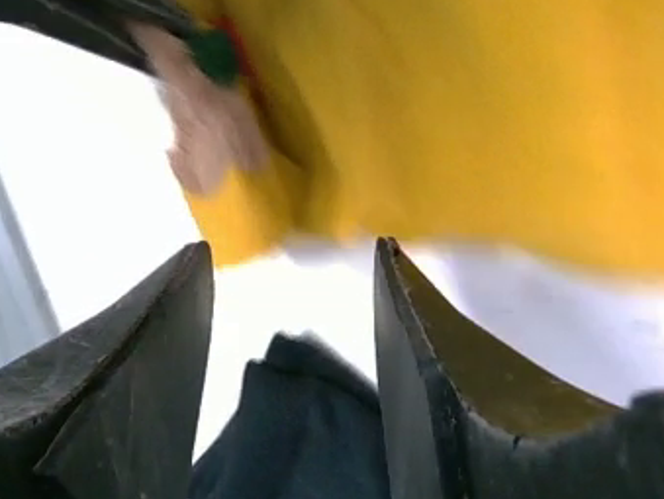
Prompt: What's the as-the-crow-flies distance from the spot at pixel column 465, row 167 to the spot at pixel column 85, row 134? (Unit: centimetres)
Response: 14.2 cm

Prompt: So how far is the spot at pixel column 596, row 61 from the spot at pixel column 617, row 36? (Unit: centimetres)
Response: 0.6 cm

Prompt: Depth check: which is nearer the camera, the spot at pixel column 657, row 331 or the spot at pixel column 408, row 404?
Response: the spot at pixel column 408, row 404

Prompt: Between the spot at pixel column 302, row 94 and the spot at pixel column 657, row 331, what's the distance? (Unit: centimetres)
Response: 9.3 cm

